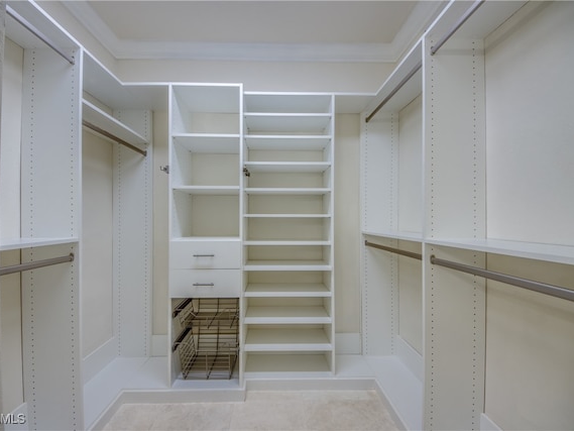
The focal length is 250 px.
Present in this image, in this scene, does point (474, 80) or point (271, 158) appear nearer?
point (474, 80)

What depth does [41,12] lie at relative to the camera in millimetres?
1037

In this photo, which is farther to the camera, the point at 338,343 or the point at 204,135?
the point at 338,343

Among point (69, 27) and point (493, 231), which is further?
point (69, 27)

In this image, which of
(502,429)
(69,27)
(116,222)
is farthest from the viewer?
(116,222)

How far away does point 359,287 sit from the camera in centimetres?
214

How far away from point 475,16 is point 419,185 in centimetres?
96

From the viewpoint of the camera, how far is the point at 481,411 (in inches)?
50.5

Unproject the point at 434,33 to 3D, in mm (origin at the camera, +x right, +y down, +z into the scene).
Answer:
(716, -886, 1263)

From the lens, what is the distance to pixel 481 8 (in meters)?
1.10

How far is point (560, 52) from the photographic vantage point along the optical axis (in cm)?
99

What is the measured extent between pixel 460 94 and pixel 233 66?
1.65m

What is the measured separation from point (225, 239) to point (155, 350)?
1190mm

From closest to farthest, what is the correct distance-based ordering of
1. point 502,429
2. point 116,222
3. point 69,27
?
point 502,429, point 69,27, point 116,222

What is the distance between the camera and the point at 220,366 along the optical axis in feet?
6.08

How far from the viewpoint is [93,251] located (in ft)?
5.88

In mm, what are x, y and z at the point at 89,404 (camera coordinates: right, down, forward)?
(-1194, 1136, 1482)

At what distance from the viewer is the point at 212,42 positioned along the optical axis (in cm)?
201

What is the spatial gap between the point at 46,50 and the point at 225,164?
1180mm

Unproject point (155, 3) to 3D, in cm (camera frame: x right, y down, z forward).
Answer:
(-88, -141, 165)

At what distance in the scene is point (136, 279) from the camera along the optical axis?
6.62 feet

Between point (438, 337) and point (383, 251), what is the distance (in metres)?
0.89

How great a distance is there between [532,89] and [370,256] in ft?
4.52
